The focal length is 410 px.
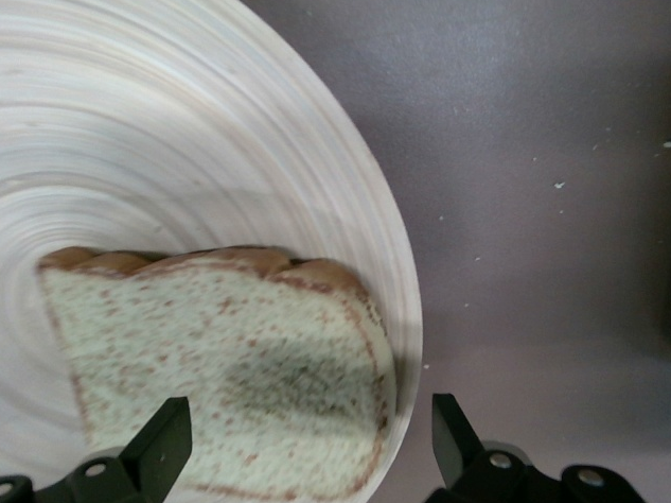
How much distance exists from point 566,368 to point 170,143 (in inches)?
8.63

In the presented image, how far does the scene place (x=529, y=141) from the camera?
175 millimetres

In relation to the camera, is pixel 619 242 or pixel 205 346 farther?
pixel 619 242

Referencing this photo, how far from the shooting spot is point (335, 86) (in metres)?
0.17

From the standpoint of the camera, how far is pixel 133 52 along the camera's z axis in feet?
0.46

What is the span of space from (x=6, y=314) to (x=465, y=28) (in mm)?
240

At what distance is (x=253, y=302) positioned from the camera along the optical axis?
158 millimetres

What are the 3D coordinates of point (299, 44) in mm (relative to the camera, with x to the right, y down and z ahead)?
(-14, -83, 164)

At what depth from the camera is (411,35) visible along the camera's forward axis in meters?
0.16

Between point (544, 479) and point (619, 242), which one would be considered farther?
point (619, 242)

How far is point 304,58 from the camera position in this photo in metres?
0.17

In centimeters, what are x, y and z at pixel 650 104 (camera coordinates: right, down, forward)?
(13.2, -6.2, 17.0)

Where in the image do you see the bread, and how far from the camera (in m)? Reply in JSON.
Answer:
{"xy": [230, 347], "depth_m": 0.166}

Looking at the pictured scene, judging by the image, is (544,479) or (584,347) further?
(584,347)

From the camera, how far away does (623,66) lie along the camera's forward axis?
0.17m

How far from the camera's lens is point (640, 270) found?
0.20 metres

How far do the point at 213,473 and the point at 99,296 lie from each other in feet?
0.30

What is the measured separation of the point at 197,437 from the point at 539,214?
18.3 centimetres
